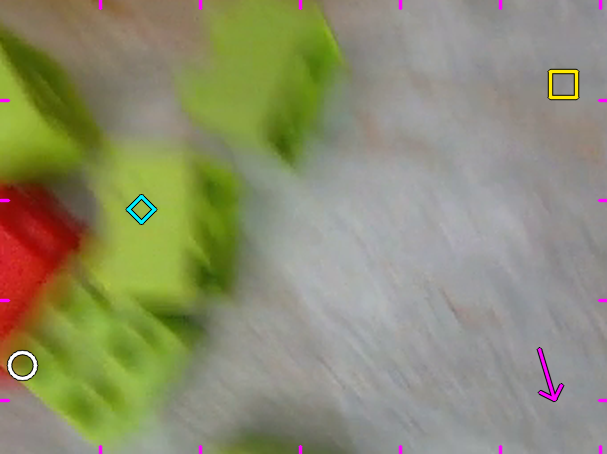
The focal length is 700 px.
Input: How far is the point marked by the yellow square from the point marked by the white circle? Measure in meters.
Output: 0.140m
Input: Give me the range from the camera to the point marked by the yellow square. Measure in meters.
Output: 0.161m
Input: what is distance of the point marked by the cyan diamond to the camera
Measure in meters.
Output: 0.147m
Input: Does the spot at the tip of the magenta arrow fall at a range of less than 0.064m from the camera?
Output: No
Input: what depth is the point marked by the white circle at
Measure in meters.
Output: 0.160m
